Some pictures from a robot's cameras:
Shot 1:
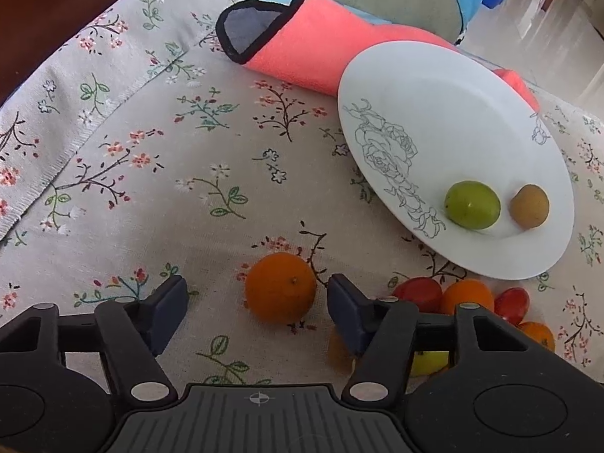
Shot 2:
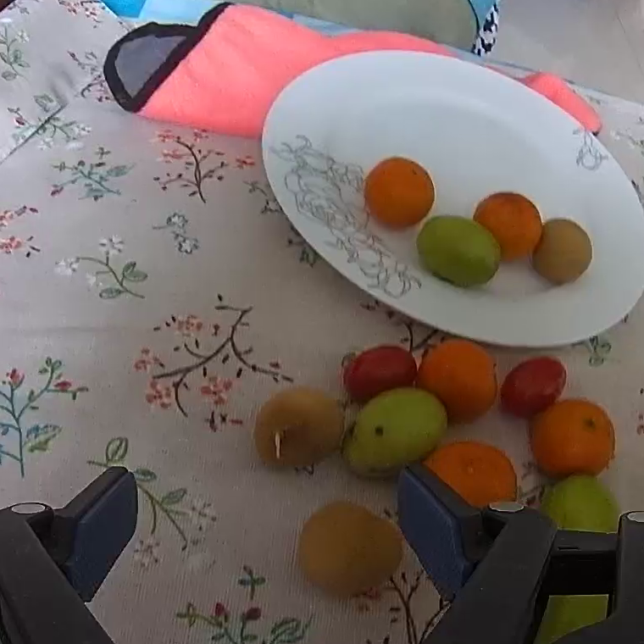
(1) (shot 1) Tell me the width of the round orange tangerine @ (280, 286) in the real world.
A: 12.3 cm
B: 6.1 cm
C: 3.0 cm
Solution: C
